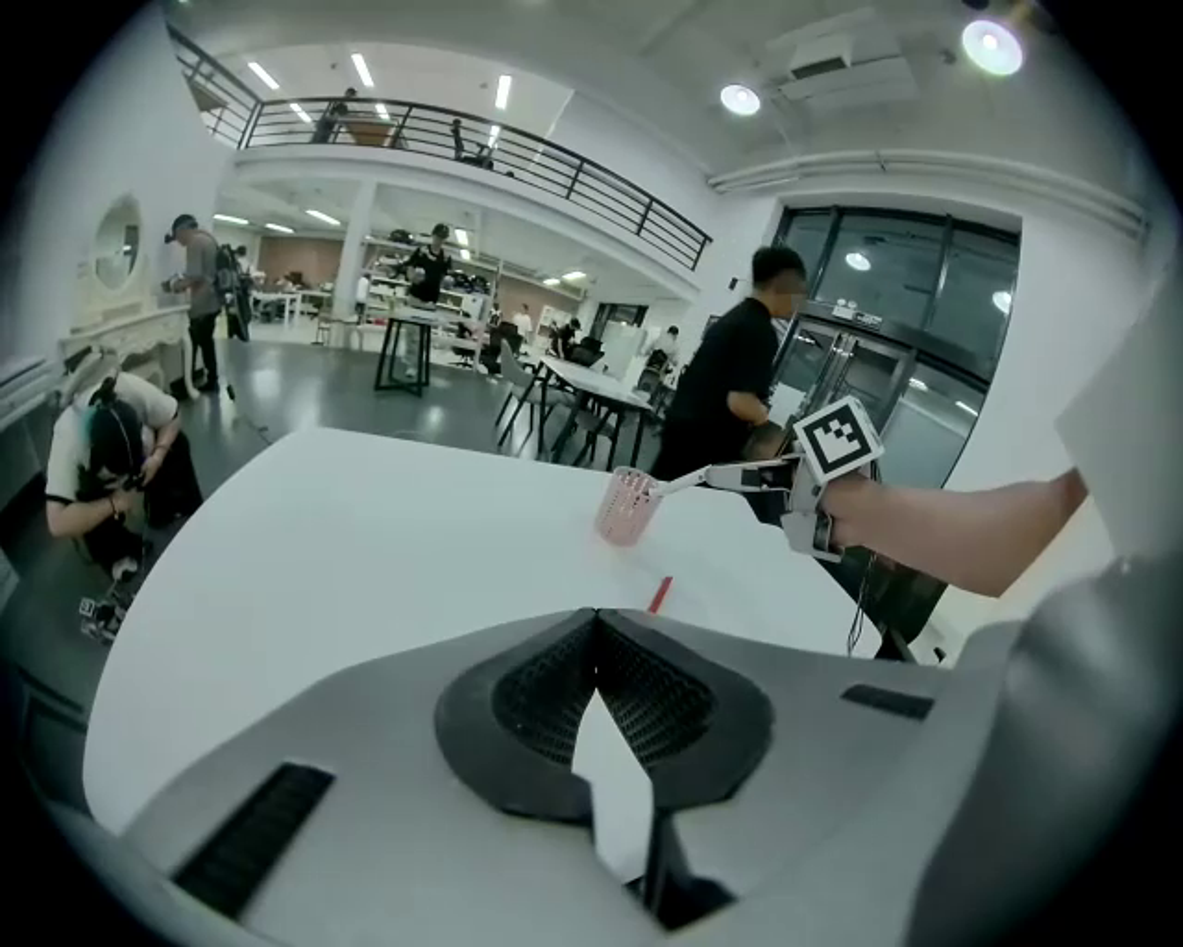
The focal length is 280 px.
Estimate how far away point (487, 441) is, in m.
2.221
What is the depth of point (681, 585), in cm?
40.5
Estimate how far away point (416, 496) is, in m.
0.367
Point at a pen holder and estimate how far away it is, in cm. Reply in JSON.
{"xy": [625, 511], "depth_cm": 42.2}
